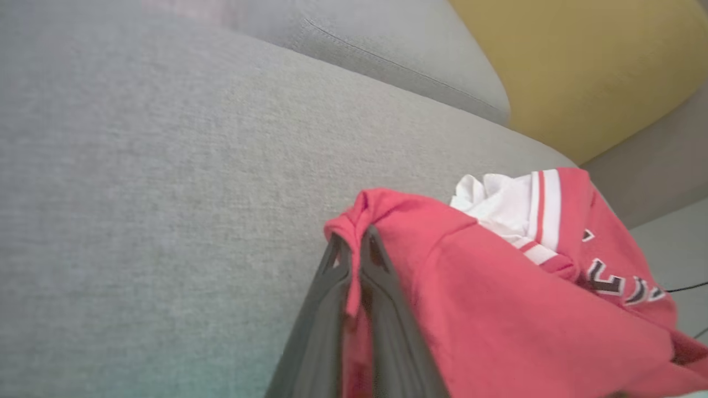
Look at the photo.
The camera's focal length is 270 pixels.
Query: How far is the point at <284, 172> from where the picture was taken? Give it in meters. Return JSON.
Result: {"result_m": 0.151}
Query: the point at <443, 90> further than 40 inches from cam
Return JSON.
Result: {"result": false}
